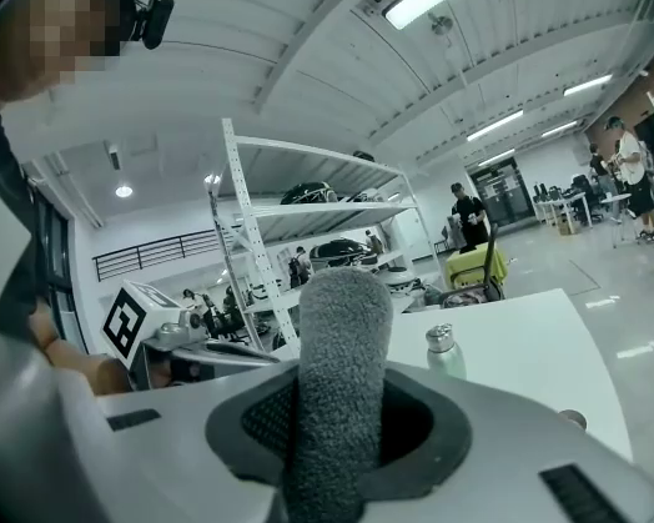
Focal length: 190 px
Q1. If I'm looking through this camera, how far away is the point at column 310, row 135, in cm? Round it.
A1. Around 228 cm.

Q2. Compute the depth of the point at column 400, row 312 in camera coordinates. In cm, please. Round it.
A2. Roughly 127 cm.

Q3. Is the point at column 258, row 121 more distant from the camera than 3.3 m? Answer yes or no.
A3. no

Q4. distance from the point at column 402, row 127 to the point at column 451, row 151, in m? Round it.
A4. They're about 2.16 m apart.

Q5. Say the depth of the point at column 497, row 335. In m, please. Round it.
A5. I'd estimate 0.38 m.

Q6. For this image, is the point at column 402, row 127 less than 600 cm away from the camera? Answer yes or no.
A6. yes

